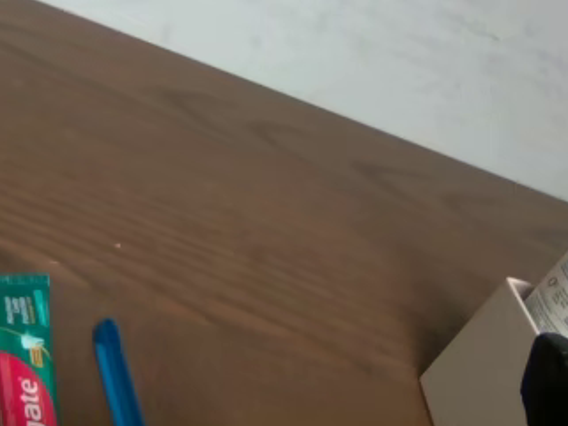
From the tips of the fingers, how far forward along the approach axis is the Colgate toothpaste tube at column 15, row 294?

About 0.155 m, forward only.

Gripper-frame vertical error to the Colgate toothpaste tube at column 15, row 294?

Move the gripper 0.110 m down.

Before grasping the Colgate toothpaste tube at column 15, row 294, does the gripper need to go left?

Yep.

